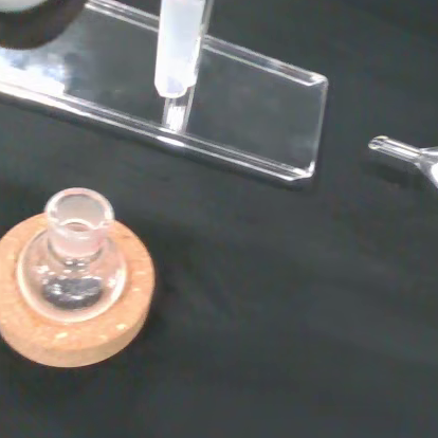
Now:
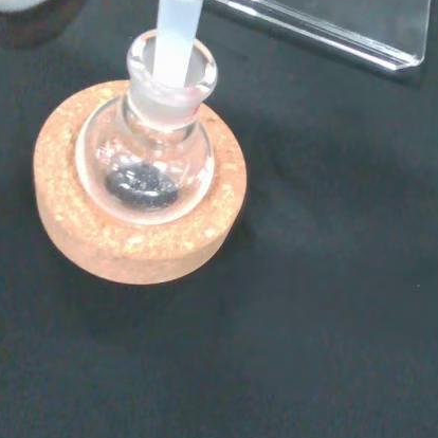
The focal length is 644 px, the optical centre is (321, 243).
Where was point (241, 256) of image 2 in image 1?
[154, 341]
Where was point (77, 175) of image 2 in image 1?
[19, 287]
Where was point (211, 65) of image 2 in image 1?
[107, 210]
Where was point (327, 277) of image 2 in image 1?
[226, 354]
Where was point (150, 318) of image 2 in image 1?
[77, 395]
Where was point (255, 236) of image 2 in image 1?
[167, 324]
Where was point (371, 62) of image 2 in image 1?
[271, 176]
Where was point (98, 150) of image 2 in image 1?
[33, 269]
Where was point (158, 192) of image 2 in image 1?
[82, 296]
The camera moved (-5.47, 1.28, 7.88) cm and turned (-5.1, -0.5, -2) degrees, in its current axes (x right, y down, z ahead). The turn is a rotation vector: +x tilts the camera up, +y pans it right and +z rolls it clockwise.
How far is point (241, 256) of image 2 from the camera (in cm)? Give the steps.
In image 1: (154, 341)
Lens distortion: small
Without the rotation = (154, 341) rotated by (5.1, 0.5, 2) degrees = (159, 277)
Shift in x = 159 - 241 = -82 px
Pixels from centre = 159 - 321 = -162 px
Depth = (focal length * move right - pixels from centre * move ahead) / shift = (644 * (-5.47) - (-162) * 7.88) / (-82) = (-3522.68 - (-1276.56)) / (-82) = -2246.12 / (-82) = 27.4 cm
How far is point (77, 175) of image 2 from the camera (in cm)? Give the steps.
In image 1: (19, 287)
Lens distortion: small
Without the rotation = (19, 287) rotated by (5.1, 0.5, 2) degrees = (26, 219)
Shift in x = 26 - 77 = -51 px
Pixels from centre = 26 - 321 = -295 px
Depth = (focal length * move right - pixels from centre * move ahead) / shift = (644 * (-5.47) - (-295) * 7.88) / (-51) = (-3522.68 - (-2324.6)) / (-51) = -1198.08 / (-51) = 23.5 cm
